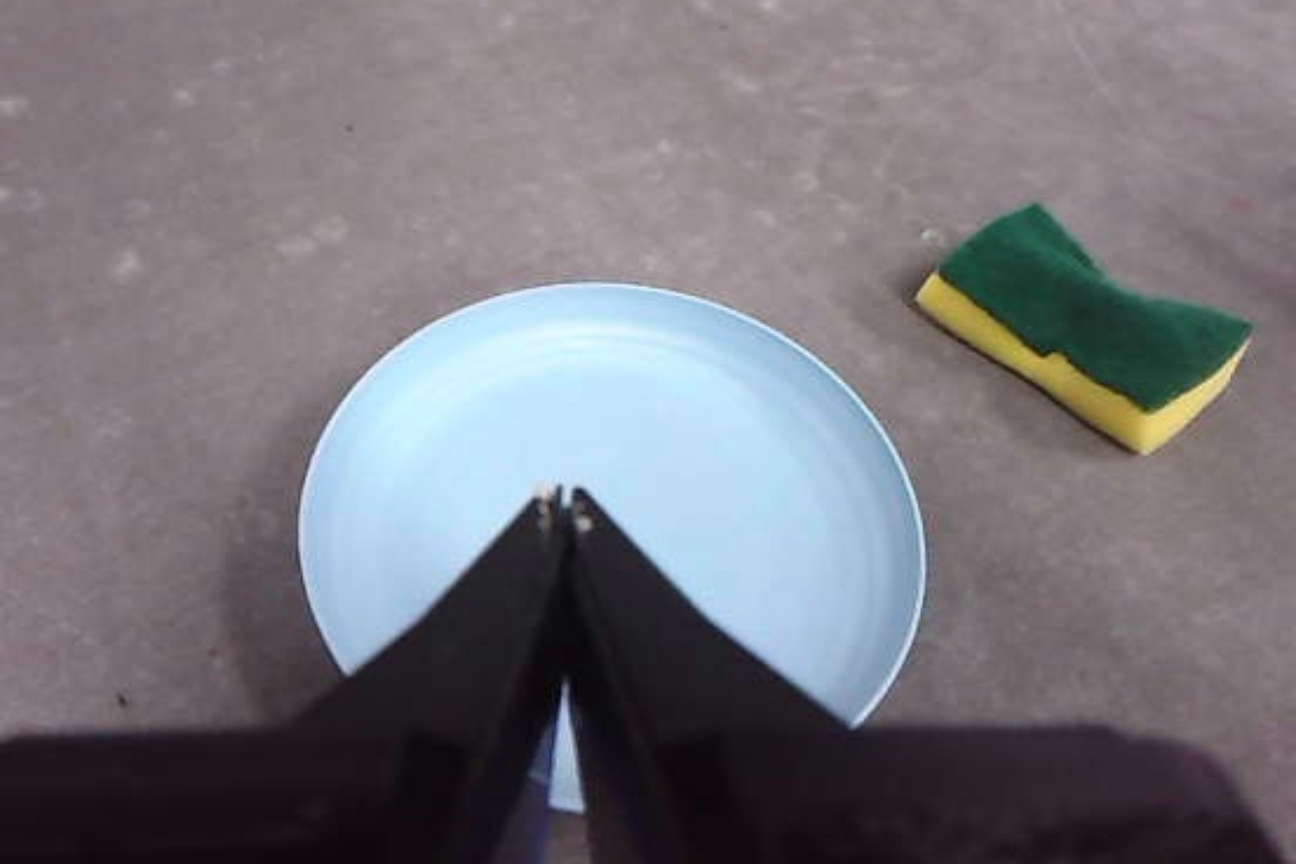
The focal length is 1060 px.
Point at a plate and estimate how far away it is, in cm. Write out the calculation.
Pixel: (736, 459)
Edges: (314, 459), (919, 521)
Span in pixels = sqrt((919 - 314)^2 + (521 - 459)^2) = 608 px
Real span ≈ 20.3 cm
Depth = focal length * real span / span in pixels = 1060 * 20.3 / 608 = 35.4 cm
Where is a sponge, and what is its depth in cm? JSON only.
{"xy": [1137, 365], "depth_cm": 39.6}
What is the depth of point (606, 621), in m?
0.095
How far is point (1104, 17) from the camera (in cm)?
64.1
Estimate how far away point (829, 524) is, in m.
0.365
